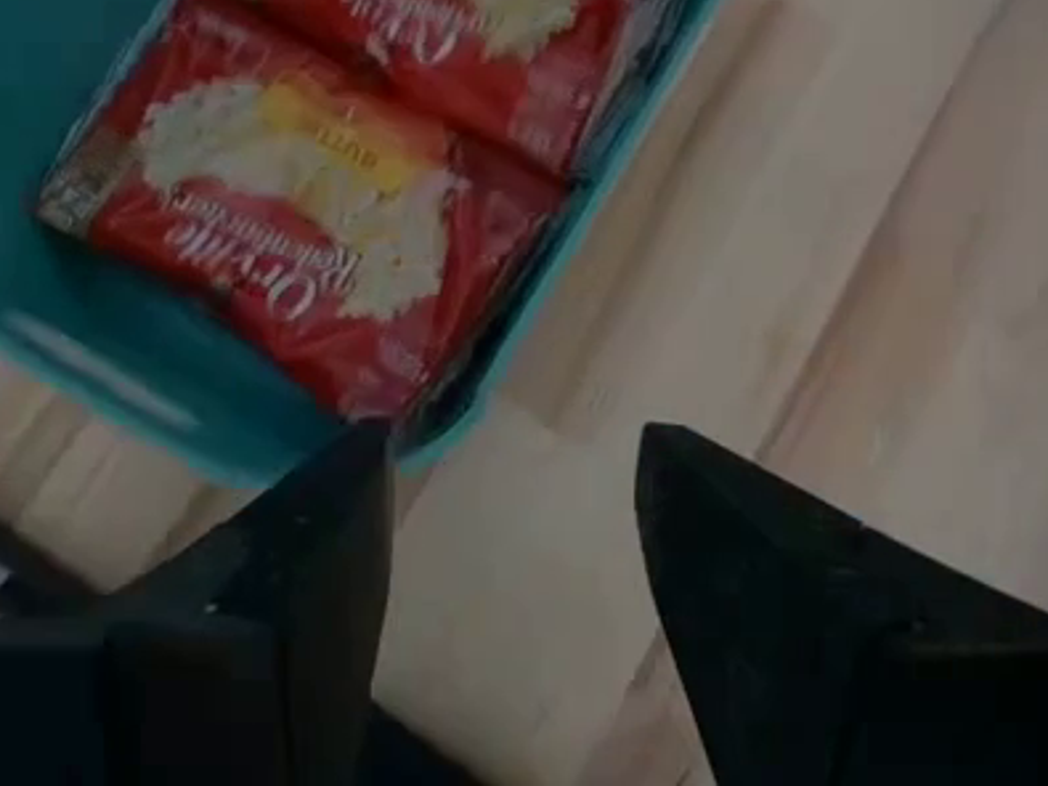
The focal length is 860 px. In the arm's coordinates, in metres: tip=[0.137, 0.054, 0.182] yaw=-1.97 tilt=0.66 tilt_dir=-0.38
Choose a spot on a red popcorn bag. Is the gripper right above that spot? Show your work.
Red popcorn bag: pixel (250, 176)
Where the gripper would land: (488, 545)
Gap right in the image ≈ -0.081 m
Gap up in the image ≈ 0.119 m
Image right, in the arm's axes = (cos(yaw), sin(yaw)) = (cos(-1.97), sin(-1.97)) = (-0.389, -0.921)
Image up, in the arm's axes = (-sin(yaw), cos(yaw)) = (0.921, -0.389)
Move = gap right * image right + gap up * image up = -0.081 * (-0.389, -0.921) + 0.119 * (0.921, -0.389) = (0.141, 0.028) m
New position = tip + move = (0.137, 0.054) + (0.141, 0.028) = (0.278, 0.082) m
Length of the move = sqrt(0.141^2 + 0.028^2) = 0.144 m
Lined up (within 0.02 m)? 0.144 >= 0.02, so no
